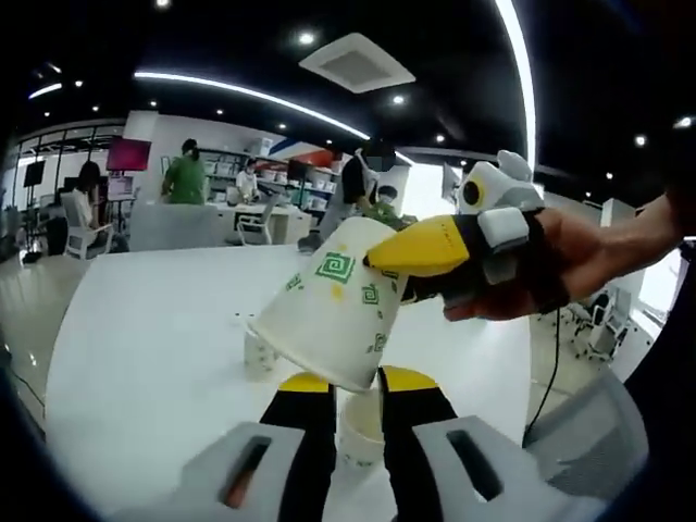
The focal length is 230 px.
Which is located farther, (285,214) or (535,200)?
(285,214)

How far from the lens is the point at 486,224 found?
0.109 meters

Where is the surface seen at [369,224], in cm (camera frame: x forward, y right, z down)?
(12.3, 0.8, -2.0)

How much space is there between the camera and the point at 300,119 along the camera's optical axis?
456.2 centimetres

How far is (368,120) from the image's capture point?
4080 millimetres

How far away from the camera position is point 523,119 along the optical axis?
234.6 cm

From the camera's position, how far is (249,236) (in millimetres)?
2484

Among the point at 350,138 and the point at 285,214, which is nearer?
the point at 285,214

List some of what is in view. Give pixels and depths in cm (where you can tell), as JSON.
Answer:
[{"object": "plain white paper cup", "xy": [359, 422], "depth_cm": 18.8}, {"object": "white table", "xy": [151, 359]}]

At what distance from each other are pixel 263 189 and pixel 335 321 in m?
5.683

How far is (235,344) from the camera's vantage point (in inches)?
14.78

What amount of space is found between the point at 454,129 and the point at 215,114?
5.086m

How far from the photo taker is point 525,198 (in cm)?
14.6

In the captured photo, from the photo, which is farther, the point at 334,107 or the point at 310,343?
the point at 334,107

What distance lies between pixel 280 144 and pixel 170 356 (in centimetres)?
605.8

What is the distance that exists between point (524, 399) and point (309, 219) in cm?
342.8

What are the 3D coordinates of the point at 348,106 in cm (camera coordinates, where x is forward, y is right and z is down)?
(360.1, -9.1, -288.4)

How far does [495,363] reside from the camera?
0.440m
